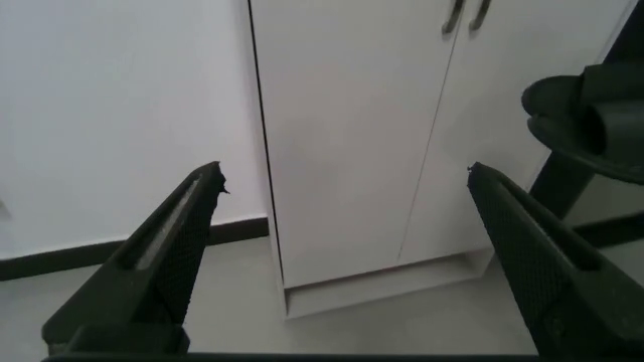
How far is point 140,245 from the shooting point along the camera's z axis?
87 millimetres

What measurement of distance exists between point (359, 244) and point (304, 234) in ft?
0.337

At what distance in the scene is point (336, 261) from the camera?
53.3 cm

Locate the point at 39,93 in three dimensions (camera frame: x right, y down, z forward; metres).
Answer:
(-0.406, -0.136, 0.476)

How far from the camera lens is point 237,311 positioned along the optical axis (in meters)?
0.662

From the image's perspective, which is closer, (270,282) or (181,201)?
(181,201)

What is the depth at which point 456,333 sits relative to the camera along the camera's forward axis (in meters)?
0.644

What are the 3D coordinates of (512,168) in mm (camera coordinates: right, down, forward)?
(297, -28, 508)

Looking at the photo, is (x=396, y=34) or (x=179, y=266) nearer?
(x=179, y=266)

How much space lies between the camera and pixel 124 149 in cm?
55.7

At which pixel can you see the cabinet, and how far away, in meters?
[352,131], 0.380 meters

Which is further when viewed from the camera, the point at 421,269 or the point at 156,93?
the point at 421,269

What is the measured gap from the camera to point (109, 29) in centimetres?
45.5

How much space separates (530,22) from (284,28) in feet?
0.926

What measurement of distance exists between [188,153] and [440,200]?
0.437 metres

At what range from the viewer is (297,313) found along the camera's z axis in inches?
25.03

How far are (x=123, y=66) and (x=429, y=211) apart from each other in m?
0.510

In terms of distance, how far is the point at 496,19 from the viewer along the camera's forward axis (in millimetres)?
350
